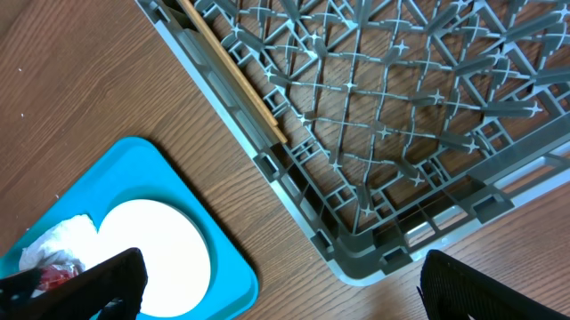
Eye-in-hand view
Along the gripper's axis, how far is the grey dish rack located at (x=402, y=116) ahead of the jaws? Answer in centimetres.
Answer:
25.5
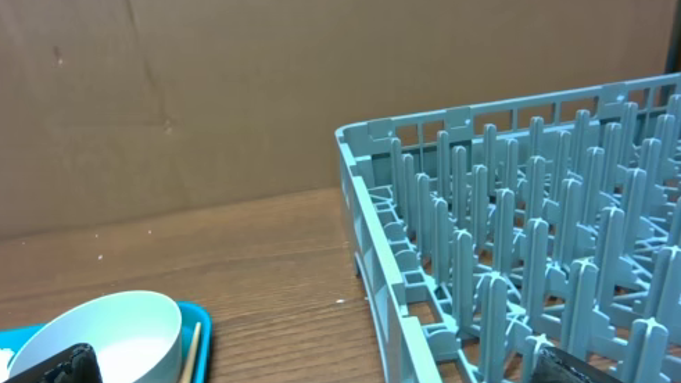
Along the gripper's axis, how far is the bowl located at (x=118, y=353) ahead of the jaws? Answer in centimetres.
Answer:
21.2
